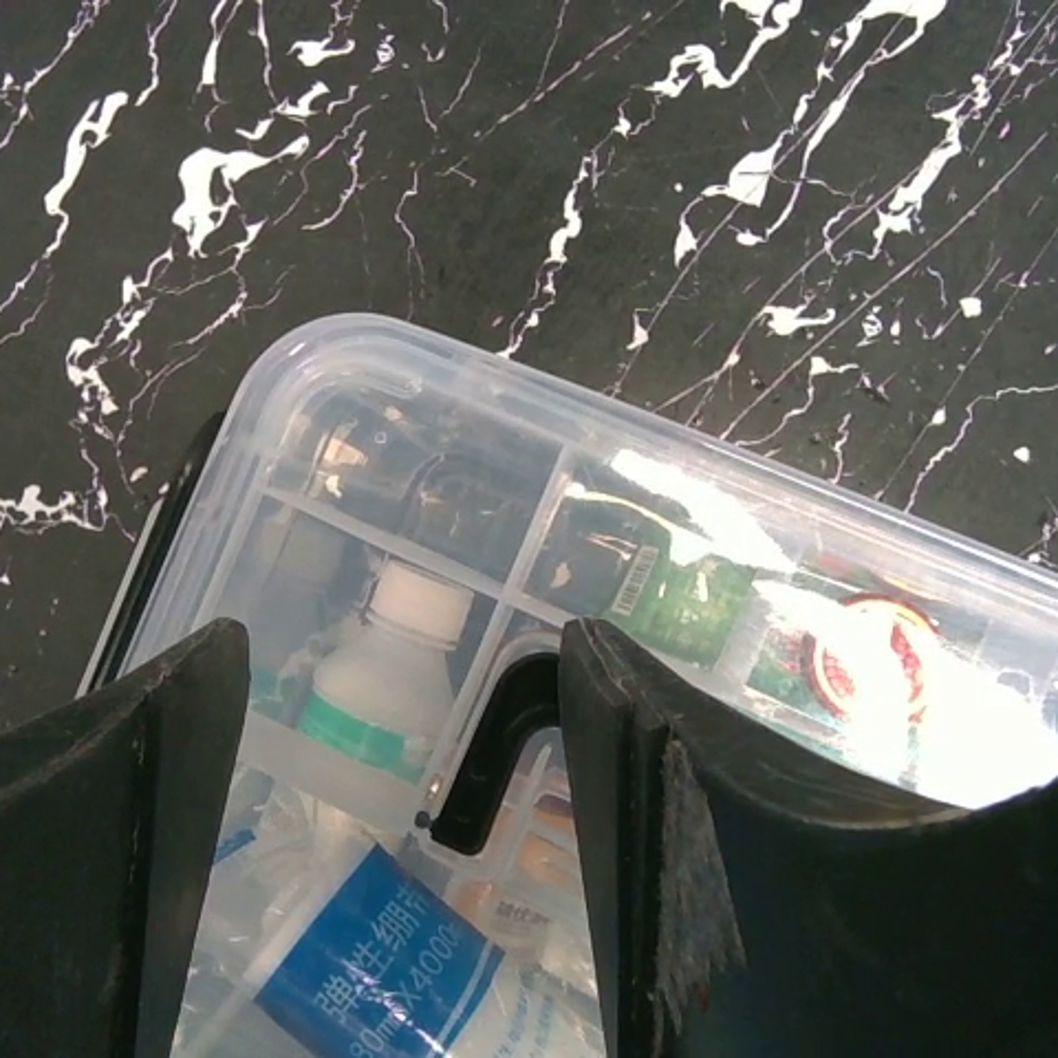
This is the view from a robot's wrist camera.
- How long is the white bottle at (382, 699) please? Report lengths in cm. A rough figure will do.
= 4
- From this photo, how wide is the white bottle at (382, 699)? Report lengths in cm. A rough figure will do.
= 2
